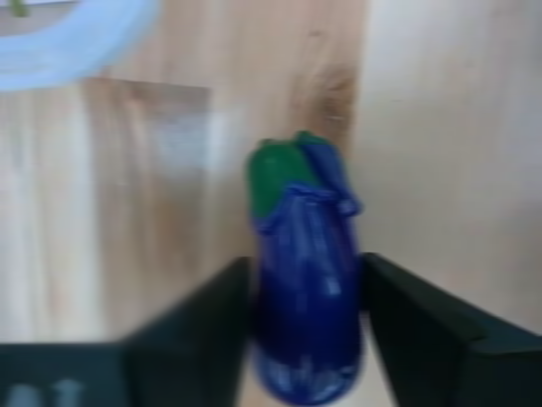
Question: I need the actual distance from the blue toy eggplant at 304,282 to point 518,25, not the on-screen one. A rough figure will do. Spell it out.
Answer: ten centimetres

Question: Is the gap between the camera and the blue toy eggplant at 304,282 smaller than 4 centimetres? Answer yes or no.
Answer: no

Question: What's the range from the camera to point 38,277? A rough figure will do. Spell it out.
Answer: twelve centimetres

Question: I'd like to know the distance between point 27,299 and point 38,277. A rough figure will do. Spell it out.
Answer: one centimetre

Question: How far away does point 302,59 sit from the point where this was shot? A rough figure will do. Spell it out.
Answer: eleven centimetres

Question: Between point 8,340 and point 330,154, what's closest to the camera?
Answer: point 330,154

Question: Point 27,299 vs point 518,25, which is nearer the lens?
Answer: point 518,25

